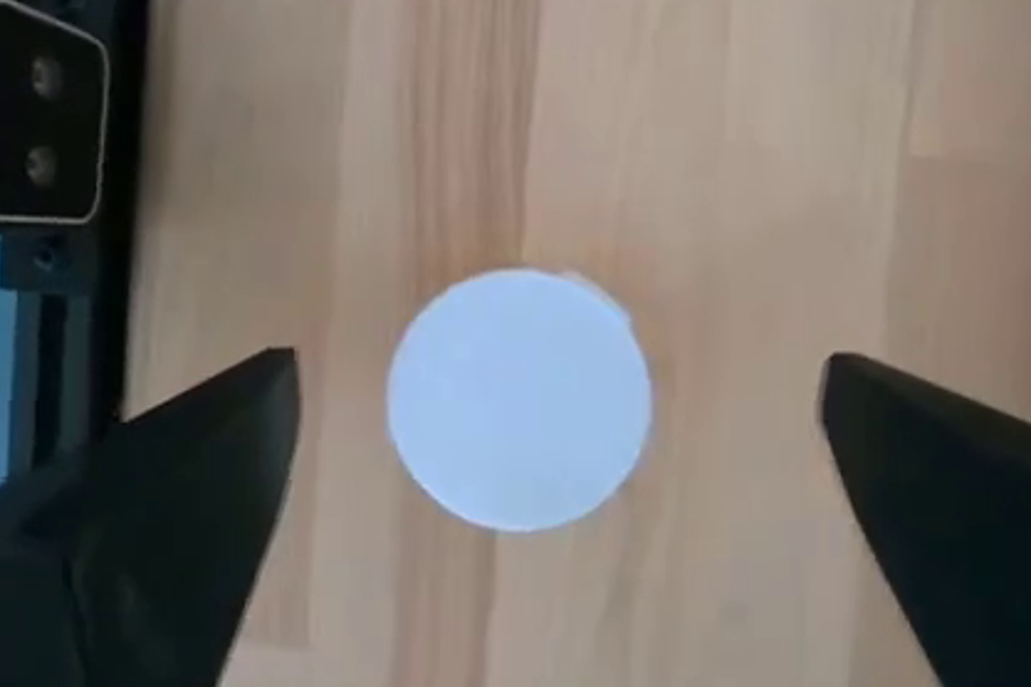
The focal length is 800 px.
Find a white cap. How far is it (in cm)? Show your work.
Location: (522, 401)
Endpoints: (386, 400), (651, 400)
Span in the image = 651 - 386 = 265 px
Actual span ~ 4.5 cm
Depth = focal length * actual span / span in the image = 800 * 4.5 / 265 = 13.6 cm
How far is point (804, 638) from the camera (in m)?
0.206
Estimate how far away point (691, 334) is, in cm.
20.3
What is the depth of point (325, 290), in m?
0.203
